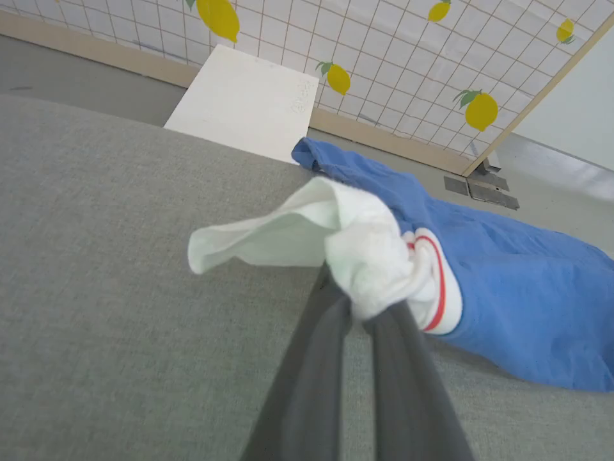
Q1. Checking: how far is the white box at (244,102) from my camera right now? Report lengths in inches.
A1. 23.0 inches

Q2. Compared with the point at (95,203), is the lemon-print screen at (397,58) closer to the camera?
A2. No

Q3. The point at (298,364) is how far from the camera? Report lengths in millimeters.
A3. 62 millimeters

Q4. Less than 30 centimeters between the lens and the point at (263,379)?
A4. Yes

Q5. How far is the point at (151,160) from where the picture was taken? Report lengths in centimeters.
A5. 22.8 centimeters

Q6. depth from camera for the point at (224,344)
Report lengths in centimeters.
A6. 16.9 centimeters

